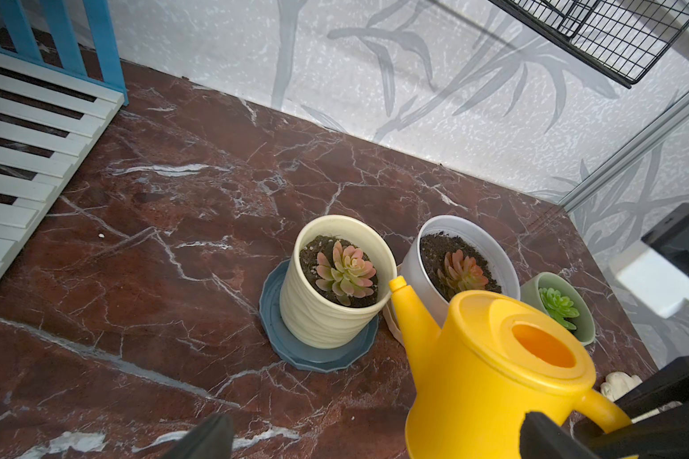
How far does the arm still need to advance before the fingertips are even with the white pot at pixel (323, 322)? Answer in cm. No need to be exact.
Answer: 15
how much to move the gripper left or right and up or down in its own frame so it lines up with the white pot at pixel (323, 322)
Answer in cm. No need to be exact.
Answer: left by 5 and down by 8
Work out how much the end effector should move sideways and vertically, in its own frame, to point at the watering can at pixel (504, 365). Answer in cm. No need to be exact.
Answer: right by 7 and down by 4
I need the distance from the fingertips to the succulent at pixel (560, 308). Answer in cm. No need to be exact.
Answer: 41
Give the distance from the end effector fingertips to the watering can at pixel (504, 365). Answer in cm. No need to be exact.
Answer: 10
